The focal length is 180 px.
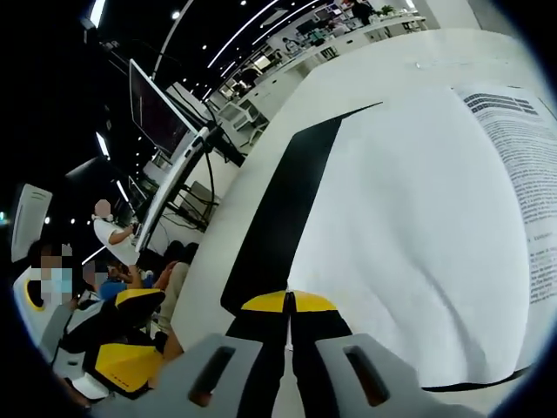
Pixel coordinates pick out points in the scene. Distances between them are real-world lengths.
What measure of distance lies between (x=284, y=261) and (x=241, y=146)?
3475 mm

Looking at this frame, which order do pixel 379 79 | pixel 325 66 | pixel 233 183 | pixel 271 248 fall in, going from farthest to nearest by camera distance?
1. pixel 325 66
2. pixel 233 183
3. pixel 379 79
4. pixel 271 248

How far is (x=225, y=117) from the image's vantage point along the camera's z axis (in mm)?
2807

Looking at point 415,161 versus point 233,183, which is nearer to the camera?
point 415,161

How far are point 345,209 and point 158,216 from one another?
29.9 centimetres

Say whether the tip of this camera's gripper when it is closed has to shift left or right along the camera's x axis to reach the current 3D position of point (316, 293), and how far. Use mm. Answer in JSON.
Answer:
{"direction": "right", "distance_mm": 20}

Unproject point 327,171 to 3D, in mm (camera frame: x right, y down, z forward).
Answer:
(49, -49, 208)

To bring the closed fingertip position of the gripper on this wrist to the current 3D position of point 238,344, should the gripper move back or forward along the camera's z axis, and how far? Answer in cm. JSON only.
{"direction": "back", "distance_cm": 7.2}

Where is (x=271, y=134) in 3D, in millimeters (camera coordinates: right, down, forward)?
(-36, -200, 437)

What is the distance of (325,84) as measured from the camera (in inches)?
17.24

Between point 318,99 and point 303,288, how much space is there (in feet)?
1.386

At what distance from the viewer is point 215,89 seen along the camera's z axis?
13.778 feet

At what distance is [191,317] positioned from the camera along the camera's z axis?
23.7 centimetres

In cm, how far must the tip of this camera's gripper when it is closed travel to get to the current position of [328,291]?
2.8

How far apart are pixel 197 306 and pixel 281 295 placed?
0.221m

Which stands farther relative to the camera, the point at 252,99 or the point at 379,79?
the point at 252,99

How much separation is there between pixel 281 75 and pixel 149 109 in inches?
89.78

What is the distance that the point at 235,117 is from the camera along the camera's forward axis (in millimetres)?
2757

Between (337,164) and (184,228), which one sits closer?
(337,164)

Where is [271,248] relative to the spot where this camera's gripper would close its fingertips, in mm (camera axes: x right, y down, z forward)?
(-21, -22, 76)

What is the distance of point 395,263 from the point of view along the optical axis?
0.102 metres

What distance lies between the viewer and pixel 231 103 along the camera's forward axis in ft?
8.308

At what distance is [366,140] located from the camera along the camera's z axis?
0.621 ft

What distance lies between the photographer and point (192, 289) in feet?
0.913

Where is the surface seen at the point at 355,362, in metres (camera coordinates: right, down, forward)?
(0.025, 0.053, 0.046)

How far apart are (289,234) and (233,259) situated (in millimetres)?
98

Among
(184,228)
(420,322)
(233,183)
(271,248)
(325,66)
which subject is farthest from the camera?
(184,228)
